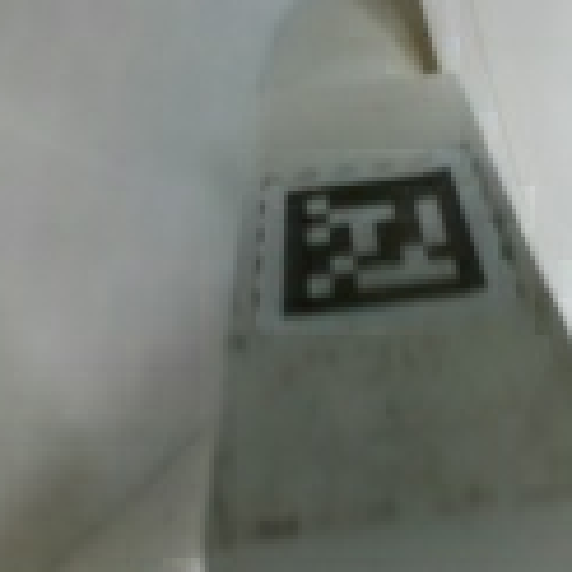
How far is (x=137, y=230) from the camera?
15.2cm

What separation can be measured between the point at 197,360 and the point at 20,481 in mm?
42

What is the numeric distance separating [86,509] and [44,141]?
0.048 m

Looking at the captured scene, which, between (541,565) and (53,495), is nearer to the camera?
(541,565)

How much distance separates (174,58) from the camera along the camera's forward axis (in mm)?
143

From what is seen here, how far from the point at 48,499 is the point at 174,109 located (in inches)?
2.32

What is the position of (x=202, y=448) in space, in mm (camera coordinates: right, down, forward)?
(-18, 20, 160)

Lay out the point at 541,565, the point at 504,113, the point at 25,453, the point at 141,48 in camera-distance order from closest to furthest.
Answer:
the point at 541,565 → the point at 504,113 → the point at 141,48 → the point at 25,453

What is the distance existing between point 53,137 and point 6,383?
3.4cm

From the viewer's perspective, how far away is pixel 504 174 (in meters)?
0.122

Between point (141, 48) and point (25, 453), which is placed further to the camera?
point (25, 453)

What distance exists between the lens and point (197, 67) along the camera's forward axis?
5.65 inches

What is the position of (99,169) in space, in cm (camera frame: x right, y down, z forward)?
(-3.6, -1.3, 14.9)

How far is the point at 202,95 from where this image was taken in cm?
14.5

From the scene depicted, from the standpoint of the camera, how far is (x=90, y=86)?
0.474ft

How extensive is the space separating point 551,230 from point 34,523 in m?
0.116

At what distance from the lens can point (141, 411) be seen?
0.163 m

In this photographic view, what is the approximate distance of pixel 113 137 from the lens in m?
0.147

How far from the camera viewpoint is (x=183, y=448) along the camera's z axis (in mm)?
164

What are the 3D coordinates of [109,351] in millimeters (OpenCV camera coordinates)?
(-37, 8, 159)

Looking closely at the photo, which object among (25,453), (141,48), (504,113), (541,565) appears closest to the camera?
(541,565)

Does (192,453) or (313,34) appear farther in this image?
(192,453)
